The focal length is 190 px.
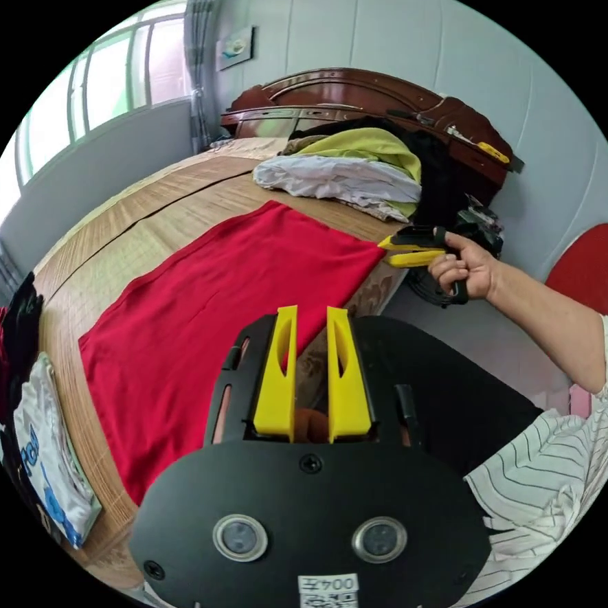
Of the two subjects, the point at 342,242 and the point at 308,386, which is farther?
the point at 342,242

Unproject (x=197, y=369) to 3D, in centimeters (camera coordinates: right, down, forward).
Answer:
(-15.0, 9.1, 23.9)

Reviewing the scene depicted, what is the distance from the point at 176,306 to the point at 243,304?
0.424ft

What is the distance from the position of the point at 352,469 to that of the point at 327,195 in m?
0.657

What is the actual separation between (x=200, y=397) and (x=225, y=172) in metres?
1.010

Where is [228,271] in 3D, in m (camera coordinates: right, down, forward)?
(-0.146, -0.063, 0.357)

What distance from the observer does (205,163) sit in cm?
101.5

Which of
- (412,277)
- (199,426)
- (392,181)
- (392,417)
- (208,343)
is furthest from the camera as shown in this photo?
(412,277)

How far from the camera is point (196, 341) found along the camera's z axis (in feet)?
0.871

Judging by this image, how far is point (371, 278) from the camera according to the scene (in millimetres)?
377

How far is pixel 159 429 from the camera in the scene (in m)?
0.177

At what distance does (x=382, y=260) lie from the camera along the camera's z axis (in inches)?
16.08

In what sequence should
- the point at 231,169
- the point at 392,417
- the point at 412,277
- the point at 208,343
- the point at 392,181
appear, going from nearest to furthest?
the point at 392,417, the point at 208,343, the point at 392,181, the point at 231,169, the point at 412,277

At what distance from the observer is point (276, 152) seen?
1031mm

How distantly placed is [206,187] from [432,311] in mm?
1346

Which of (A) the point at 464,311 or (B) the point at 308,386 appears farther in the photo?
(A) the point at 464,311

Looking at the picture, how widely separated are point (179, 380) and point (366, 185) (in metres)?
0.666

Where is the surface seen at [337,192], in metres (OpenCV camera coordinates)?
(0.102, -0.350, 0.543)

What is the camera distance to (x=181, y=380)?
227 mm

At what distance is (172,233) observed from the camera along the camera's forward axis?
1.540 feet

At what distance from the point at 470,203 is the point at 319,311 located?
93.3 centimetres

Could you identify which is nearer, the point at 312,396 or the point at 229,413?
the point at 229,413

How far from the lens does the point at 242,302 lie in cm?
31.2
